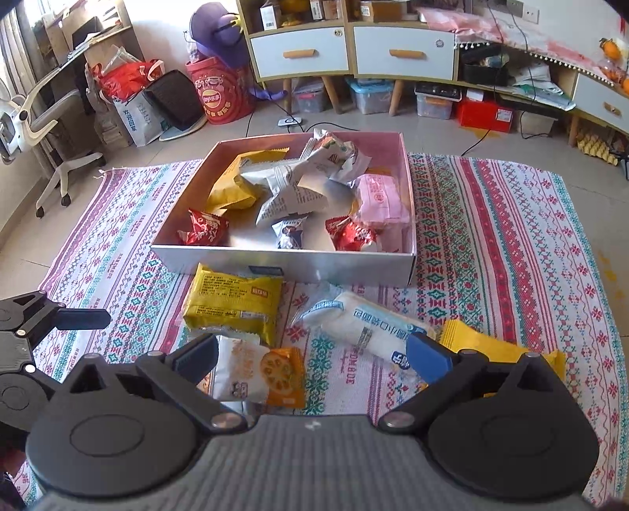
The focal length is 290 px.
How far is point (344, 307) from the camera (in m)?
0.219
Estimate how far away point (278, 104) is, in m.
1.134
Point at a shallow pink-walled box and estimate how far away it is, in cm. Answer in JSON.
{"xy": [250, 250], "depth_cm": 24.1}
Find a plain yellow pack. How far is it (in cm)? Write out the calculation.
Pixel: (219, 300)
Opposite edges: (187, 297), (277, 312)
Size in pixels = sqrt((277 - 187)^2 + (312 - 297)^2) = 91 px
Physical size ≈ 7.6 cm
Distance = focal length * physical size / size in pixels = 290 * 7.6 / 91 = 24.2 cm
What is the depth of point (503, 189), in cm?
31.0
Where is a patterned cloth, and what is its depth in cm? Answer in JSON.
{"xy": [507, 263], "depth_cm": 24.7}
